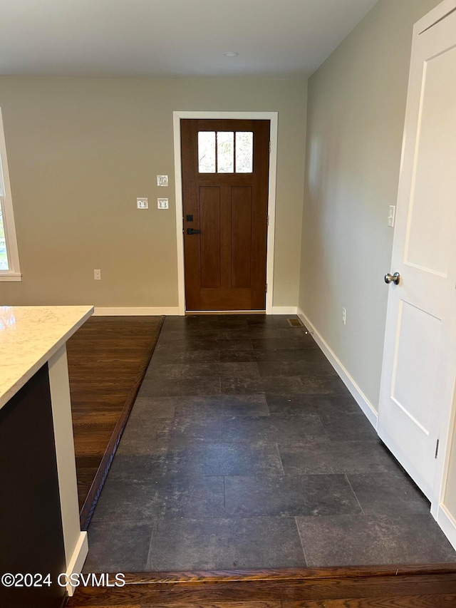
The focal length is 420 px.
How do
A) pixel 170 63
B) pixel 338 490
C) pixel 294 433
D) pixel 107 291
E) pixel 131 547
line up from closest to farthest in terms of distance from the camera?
pixel 131 547
pixel 338 490
pixel 294 433
pixel 170 63
pixel 107 291

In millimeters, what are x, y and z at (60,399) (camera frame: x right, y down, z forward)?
(-560, 320, 1417)

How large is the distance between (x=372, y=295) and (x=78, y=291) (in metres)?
3.26

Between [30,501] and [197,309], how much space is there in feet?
12.0

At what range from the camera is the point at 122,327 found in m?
4.29

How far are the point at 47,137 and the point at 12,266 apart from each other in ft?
4.62

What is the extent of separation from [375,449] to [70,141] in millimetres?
3938

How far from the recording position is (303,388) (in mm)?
2984

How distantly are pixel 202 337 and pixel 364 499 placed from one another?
92.2 inches

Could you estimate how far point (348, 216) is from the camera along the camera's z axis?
2.99m

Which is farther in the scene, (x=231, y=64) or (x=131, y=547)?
(x=231, y=64)

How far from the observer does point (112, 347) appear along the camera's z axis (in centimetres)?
375

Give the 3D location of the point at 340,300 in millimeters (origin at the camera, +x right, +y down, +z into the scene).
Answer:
(853, -27, 3211)

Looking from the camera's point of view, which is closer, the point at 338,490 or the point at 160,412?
the point at 338,490

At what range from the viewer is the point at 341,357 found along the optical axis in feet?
10.5

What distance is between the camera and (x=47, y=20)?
2.72 metres

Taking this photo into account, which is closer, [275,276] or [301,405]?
[301,405]

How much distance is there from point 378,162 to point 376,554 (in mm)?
1982

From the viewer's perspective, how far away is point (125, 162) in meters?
4.33

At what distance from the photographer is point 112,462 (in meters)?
2.17

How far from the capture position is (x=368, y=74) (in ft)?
8.44

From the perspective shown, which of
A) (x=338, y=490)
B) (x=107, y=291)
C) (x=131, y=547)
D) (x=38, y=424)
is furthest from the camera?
(x=107, y=291)

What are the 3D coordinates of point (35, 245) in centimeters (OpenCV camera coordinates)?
(-204, -62, 449)
